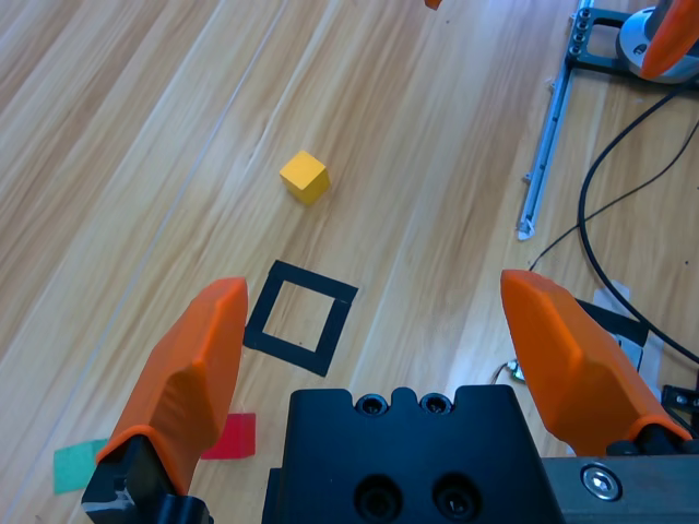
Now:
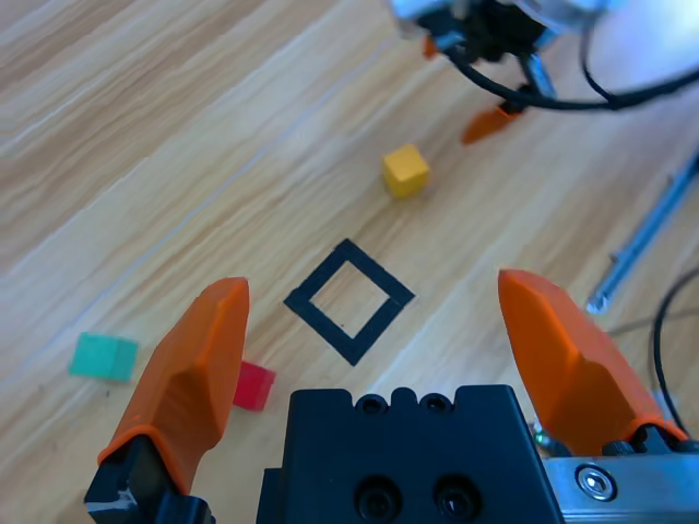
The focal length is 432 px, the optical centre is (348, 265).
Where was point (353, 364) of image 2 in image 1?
[323, 375]
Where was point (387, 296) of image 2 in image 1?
[332, 299]
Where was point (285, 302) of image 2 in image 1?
[241, 343]
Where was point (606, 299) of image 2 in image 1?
[530, 221]
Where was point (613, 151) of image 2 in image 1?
[491, 83]
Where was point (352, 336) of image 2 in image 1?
[313, 350]
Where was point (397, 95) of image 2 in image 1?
[276, 109]
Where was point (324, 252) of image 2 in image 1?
[260, 281]
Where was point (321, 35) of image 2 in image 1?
[187, 80]
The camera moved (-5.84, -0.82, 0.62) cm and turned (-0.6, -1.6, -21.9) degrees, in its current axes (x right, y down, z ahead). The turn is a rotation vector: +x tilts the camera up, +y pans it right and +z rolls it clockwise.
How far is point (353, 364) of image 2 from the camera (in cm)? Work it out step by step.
In image 1: (323, 375)
Lens distortion: small
With the camera's turn undone = (323, 375) rotated by (0.6, 1.6, 21.9) degrees = (297, 355)
Shift in x = 297 − 353 = -56 px
Pixels from centre = 297 − 348 = -51 px
Depth = (focal length × move right − pixels from centre × move ahead) / shift = (432 × (-5.84) − (-51) × 0.62) / (-56) = (-2522.88 − (-31.62)) / (-56) = -2491.26 / (-56) = 44.5 cm
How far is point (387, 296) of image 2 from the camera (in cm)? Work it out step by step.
In image 1: (332, 299)
Lens distortion: small
With the camera's turn undone = (332, 299) rotated by (0.6, 1.6, 21.9) degrees = (333, 288)
Shift in x = 333 − 387 = -54 px
Pixels from centre = 333 − 348 = -15 px
Depth = (focal length × move right − pixels from centre × move ahead) / shift = (432 × (-5.84) − (-15) × 0.62) / (-54) = (-2522.88 − (-9.3)) / (-54) = -2513.58 / (-54) = 46.5 cm
